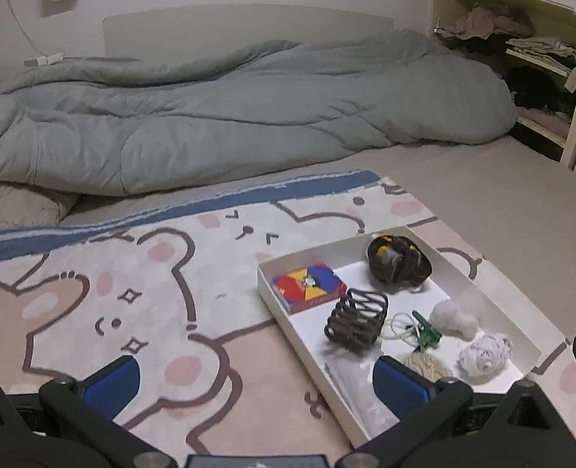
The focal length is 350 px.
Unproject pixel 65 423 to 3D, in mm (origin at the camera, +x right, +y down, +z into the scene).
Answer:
(-54, 45, 64)

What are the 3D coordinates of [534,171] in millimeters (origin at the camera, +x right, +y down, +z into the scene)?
(832, -236, 968)

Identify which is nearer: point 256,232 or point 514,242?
point 256,232

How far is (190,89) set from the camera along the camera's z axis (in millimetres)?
866

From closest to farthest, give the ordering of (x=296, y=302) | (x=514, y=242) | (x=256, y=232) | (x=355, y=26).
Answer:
1. (x=296, y=302)
2. (x=256, y=232)
3. (x=514, y=242)
4. (x=355, y=26)

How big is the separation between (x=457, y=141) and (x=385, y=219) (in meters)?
0.610

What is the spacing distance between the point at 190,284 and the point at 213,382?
6.80 inches

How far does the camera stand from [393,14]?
52.04 inches

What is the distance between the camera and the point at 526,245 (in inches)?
25.37

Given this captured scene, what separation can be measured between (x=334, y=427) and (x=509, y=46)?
1.542 metres

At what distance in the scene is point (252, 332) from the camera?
1.428 ft

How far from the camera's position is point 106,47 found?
3.161 feet

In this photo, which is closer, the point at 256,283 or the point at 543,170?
the point at 256,283

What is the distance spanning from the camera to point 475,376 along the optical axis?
14.66 inches

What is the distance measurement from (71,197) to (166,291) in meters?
0.396

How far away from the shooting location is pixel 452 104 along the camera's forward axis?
1.046 m

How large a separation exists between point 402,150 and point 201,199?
0.611 metres

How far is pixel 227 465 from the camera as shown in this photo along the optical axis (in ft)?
0.181

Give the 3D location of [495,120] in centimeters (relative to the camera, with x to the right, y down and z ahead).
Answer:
(76.9, -44.0, 109.8)

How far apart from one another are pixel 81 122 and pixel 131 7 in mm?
584

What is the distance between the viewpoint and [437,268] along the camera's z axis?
524mm

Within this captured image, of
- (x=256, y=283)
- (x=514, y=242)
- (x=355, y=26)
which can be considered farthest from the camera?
(x=355, y=26)

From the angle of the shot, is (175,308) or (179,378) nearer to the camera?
(179,378)
